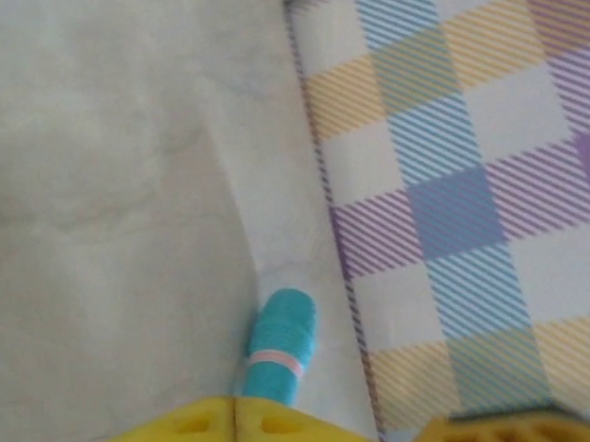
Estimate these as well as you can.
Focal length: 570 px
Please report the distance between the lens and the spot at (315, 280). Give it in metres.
approximately 0.556 metres
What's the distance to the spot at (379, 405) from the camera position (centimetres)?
approximately 65.8 centimetres
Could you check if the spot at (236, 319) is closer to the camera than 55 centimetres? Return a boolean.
true
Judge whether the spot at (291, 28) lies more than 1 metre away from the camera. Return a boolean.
false
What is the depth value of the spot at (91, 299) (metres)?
approximately 0.283 metres
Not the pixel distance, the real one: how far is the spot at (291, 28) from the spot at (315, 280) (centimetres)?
approximately 36.8 centimetres
